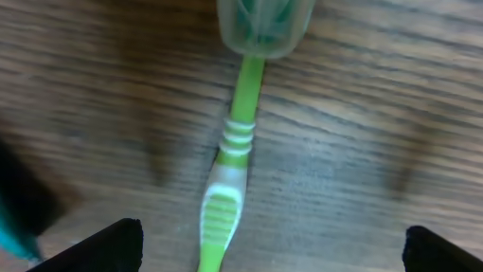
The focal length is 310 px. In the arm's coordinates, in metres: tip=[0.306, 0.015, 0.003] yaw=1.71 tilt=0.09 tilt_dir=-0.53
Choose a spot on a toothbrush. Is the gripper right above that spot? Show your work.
Toothbrush: at (228, 192)
Going straight down, the gripper lands at: (271, 205)
Error right in the image: about -0.012 m
Error up in the image: about 0.016 m
Image right, in the arm's axes = (cos(yaw), sin(yaw)) = (cos(1.71), sin(1.71)) = (-0.139, 0.990)
Image up, in the arm's axes = (-sin(yaw), cos(yaw)) = (-0.990, -0.139)
Move = error right * image right + error up * image up = -0.012 * (-0.139, 0.990) + 0.016 * (-0.990, -0.139) = (-0.014, -0.014) m
Goal = tip + move = (0.306, 0.015) + (-0.014, -0.014) = (0.292, 0.001) m
Distance to move = sqrt((-0.014)^2 + (-0.014)^2) = 0.01980 m
Lined up (within 0.02 m)? 0.01980 < 0.02, so yes
